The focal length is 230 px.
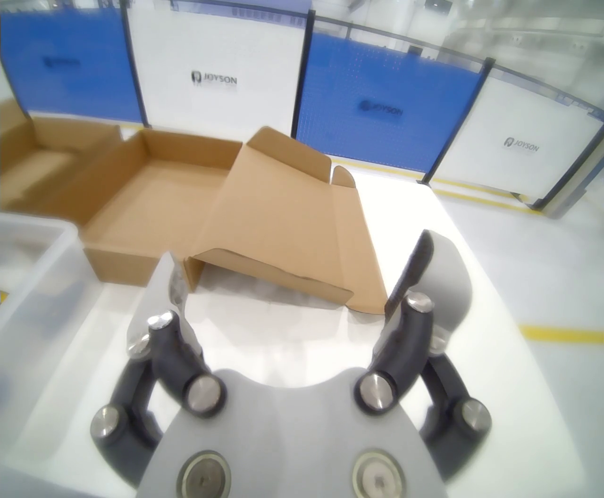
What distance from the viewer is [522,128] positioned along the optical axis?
209.0 centimetres

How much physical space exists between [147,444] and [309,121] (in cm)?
240.6

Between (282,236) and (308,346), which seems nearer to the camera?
(308,346)

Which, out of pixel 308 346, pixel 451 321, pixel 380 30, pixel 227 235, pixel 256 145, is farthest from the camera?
pixel 380 30

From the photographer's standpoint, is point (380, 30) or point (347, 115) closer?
point (380, 30)

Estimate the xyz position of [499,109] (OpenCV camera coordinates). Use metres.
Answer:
(1.921, -1.244, 1.990)

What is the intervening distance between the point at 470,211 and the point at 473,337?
2.526 m

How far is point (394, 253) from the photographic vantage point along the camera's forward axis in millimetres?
403

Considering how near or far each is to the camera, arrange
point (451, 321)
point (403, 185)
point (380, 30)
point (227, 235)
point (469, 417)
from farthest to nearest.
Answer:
1. point (380, 30)
2. point (403, 185)
3. point (227, 235)
4. point (451, 321)
5. point (469, 417)

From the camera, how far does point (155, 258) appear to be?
0.798 ft

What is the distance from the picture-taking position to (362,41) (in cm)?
172.8

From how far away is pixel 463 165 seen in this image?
7.896 ft

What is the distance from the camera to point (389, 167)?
8.059ft

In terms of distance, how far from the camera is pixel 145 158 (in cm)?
47.0

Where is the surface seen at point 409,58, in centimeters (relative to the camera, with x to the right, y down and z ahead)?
(92.7, -149.6, 176.9)

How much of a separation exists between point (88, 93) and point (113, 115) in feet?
0.878

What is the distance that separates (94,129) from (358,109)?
212.0cm

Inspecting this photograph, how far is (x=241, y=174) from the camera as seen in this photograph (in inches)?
15.19

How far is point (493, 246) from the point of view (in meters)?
1.924

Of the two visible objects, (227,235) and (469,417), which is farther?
(227,235)

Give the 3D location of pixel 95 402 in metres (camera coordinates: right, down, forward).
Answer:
(-0.190, 0.153, 0.197)

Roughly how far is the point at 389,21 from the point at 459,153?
1.435 m

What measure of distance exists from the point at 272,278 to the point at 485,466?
0.964 feet
